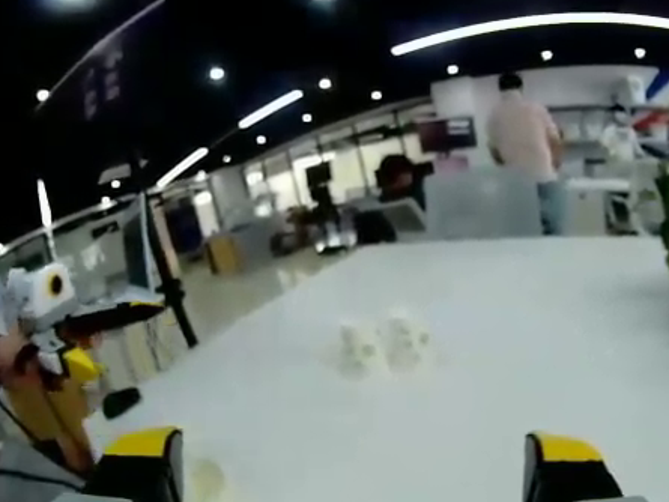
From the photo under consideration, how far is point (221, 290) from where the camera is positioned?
4.72 metres

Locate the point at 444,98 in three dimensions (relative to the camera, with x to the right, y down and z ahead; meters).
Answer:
(1.774, -2.618, 4.706)

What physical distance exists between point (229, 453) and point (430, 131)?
10.209 ft

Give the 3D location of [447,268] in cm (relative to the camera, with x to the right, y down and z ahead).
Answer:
(31.2, 4.3, 84.7)

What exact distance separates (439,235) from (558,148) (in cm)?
162.8

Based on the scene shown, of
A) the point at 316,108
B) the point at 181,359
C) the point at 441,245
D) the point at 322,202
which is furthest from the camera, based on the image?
the point at 316,108

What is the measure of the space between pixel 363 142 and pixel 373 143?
0.20 m

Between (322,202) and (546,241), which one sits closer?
(546,241)

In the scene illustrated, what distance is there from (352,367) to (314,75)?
472.3 centimetres

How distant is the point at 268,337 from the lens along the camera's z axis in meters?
0.68

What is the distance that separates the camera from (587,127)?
3369 mm

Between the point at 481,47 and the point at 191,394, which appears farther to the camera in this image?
the point at 481,47

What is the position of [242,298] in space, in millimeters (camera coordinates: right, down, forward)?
(-1210, 601, 4053)

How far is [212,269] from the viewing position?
5773 mm

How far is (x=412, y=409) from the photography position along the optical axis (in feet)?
1.15

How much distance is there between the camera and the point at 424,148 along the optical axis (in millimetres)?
2945

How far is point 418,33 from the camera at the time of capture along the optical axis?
3332 millimetres

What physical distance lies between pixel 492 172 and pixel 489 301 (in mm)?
655

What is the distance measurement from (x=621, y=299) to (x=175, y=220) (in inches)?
261.48

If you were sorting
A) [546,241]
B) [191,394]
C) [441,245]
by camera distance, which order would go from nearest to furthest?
[191,394] < [546,241] < [441,245]

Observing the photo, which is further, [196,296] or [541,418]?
[196,296]

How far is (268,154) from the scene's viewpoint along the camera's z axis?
6.12 m

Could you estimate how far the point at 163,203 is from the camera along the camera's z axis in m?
5.75
